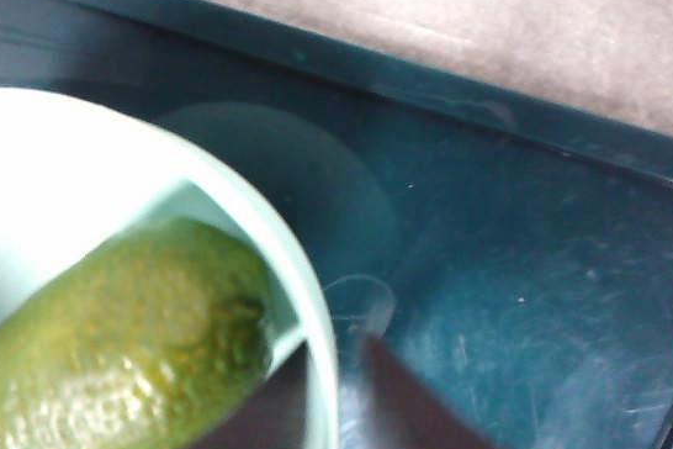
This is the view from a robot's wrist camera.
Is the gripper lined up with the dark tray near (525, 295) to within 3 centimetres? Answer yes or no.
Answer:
no
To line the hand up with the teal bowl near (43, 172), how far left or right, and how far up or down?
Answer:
Move 7.2 centimetres left and 3.4 centimetres up.
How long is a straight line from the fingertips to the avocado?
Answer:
Estimated at 4.6 centimetres.
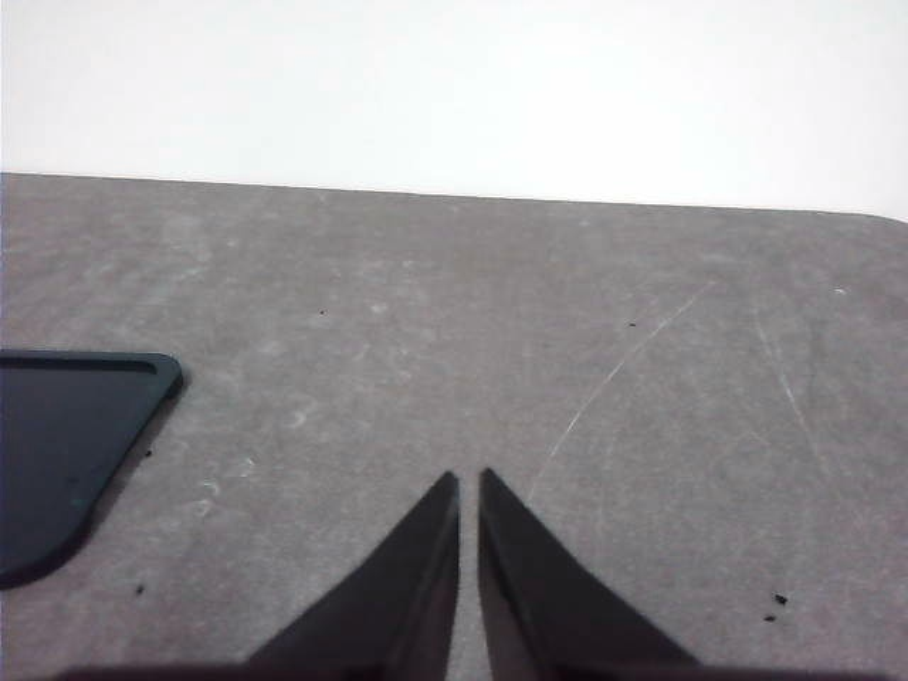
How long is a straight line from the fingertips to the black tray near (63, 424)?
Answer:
Estimated at 29.0 centimetres.
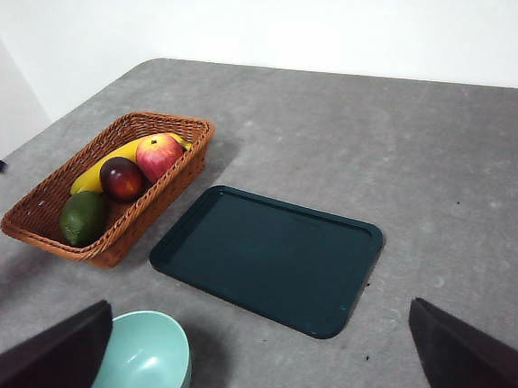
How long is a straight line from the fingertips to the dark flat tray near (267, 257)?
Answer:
Estimated at 37.1 centimetres.
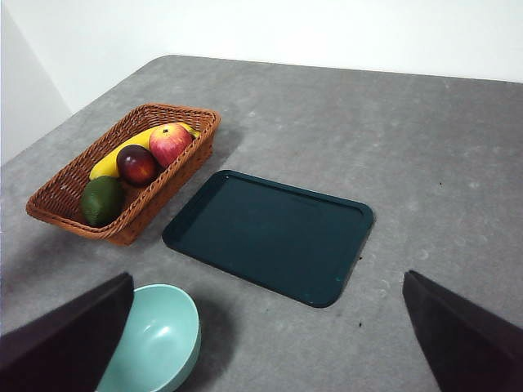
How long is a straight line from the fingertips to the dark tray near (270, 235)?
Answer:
Estimated at 37.1 centimetres.
